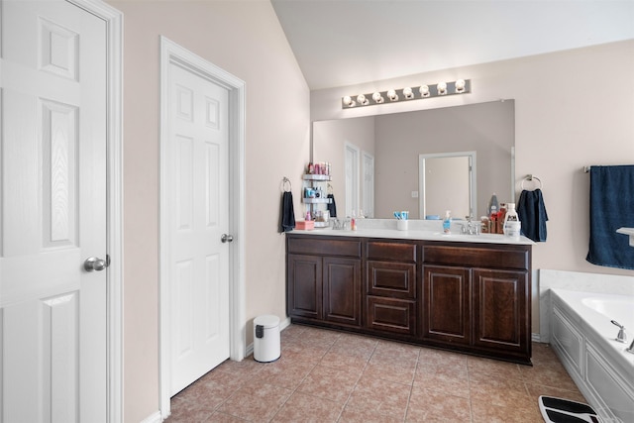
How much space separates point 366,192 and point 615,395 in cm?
230

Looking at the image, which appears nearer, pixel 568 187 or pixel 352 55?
pixel 568 187

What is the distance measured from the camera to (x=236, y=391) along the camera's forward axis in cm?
208

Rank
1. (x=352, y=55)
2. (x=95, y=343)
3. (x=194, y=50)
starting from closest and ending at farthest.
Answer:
(x=95, y=343) < (x=194, y=50) < (x=352, y=55)

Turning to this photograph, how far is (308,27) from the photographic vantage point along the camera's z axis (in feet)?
9.82

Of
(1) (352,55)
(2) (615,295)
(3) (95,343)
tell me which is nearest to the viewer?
(3) (95,343)

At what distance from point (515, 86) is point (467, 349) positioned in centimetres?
218

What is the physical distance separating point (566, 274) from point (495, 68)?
1808 mm

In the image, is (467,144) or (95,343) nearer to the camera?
(95,343)

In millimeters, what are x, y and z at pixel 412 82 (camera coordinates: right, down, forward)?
(915, -1233, 3213)

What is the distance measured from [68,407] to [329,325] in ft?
6.54

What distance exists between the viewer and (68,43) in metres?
1.40

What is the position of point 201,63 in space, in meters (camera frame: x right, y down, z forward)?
(-0.72, -0.93, 2.11)

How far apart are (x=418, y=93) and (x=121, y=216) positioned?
2.71m

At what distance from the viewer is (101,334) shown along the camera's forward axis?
153 cm

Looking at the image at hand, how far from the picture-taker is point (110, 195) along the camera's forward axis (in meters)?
1.55

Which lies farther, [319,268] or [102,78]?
[319,268]

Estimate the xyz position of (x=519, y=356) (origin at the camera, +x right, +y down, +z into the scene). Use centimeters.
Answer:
(144, 103, 239)

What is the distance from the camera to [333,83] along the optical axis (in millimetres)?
3465

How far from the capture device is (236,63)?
2.43m

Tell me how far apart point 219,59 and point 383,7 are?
55.9 inches

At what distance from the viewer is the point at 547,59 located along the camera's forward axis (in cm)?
272

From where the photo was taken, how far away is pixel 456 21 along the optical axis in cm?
268
